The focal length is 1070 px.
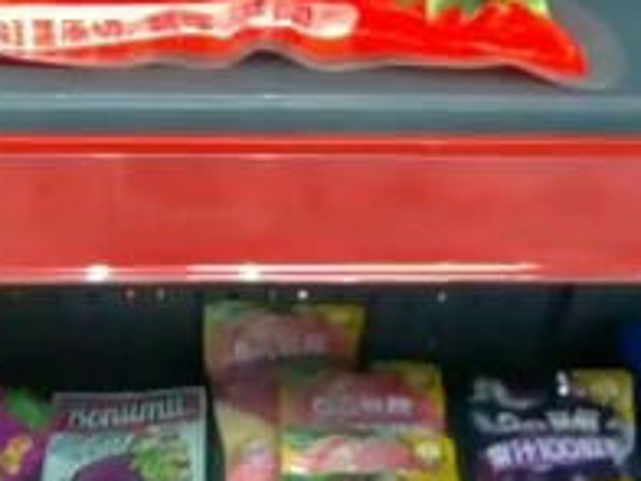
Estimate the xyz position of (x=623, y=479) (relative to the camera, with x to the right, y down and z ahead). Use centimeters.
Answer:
(19.0, 15.5, 70.8)

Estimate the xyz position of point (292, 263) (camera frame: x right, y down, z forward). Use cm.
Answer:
(-0.8, 0.7, 29.6)

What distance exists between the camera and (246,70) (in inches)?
12.02

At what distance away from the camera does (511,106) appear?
0.986 ft

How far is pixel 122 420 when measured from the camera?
70.8cm

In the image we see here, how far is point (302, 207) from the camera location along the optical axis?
0.29 meters

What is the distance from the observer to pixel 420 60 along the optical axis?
0.31 meters

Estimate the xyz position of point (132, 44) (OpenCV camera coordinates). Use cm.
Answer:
(-5.3, -5.3, 30.4)

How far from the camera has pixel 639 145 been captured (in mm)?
306

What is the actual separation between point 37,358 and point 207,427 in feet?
0.43

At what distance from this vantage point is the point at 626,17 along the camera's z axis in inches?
13.67

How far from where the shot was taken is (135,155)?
28.3cm

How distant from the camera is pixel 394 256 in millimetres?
301
